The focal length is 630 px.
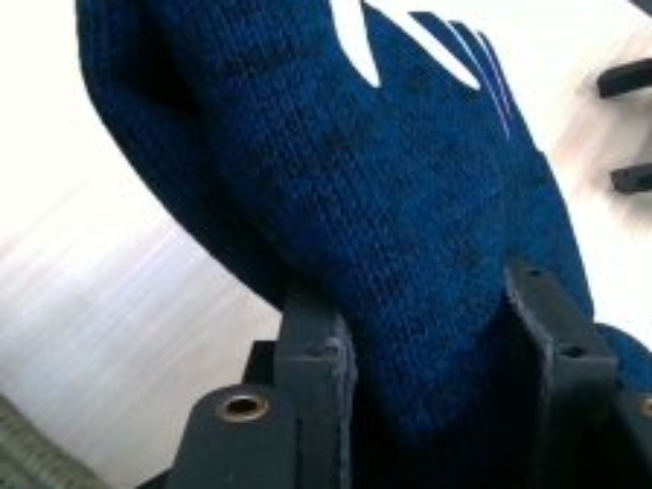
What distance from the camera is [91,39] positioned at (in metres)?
0.100

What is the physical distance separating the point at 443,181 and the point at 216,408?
4.9 centimetres

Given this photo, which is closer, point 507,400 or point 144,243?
point 507,400

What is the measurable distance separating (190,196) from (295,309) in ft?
0.109

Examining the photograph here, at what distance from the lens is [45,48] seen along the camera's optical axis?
1.319ft

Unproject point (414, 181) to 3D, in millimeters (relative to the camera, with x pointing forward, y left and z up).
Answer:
(93, -13, 9)

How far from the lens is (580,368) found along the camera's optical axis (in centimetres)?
7.4

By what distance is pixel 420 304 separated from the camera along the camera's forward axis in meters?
0.088

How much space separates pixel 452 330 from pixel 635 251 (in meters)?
0.394

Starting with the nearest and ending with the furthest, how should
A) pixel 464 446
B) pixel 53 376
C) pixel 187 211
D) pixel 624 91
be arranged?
pixel 464 446, pixel 187 211, pixel 53 376, pixel 624 91

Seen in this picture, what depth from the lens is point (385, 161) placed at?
92mm

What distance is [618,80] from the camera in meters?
0.464

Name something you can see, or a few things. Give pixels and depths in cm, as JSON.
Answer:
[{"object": "knit", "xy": [356, 167], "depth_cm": 9.0}]

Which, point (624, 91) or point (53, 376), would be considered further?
point (624, 91)

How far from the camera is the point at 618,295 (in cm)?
41.1

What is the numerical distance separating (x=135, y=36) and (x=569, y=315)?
0.076 m

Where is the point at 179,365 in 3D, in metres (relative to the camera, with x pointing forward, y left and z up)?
(0.336, 0.077, -0.064)

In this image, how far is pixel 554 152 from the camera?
1.484 ft
